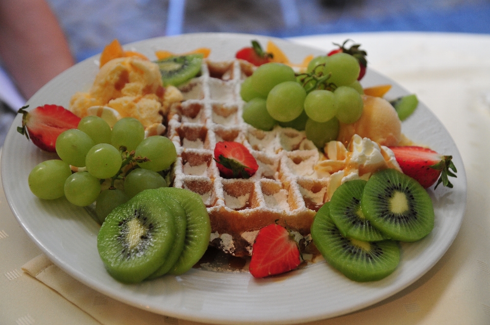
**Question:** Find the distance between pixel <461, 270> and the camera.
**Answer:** Close to 35.6 centimetres.

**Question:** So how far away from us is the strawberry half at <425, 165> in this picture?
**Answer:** Roughly 37.6 centimetres.

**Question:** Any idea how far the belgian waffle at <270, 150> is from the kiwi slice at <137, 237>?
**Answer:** Roughly 14.1 centimetres.

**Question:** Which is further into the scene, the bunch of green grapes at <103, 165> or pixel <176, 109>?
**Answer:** Pixel <176, 109> is deeper.

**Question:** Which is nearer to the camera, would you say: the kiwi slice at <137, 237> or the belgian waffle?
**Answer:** The kiwi slice is closer.

